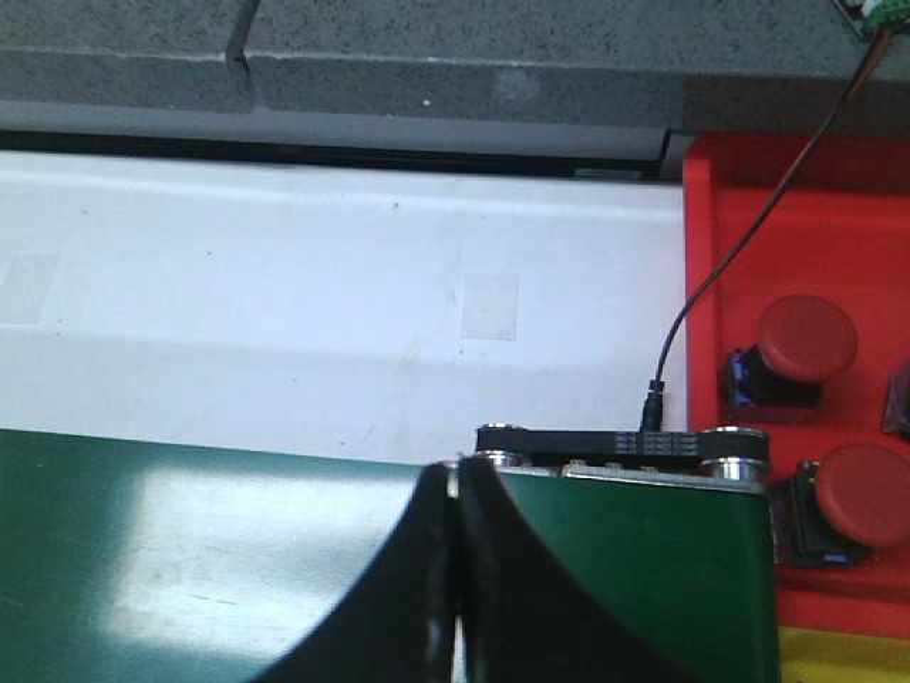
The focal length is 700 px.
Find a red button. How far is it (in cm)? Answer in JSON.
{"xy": [863, 477], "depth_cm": 25.4}
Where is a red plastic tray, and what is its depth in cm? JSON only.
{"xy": [835, 238], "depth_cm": 38.0}
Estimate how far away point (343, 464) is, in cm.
28.1
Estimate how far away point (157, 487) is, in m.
0.284
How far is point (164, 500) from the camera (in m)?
0.282
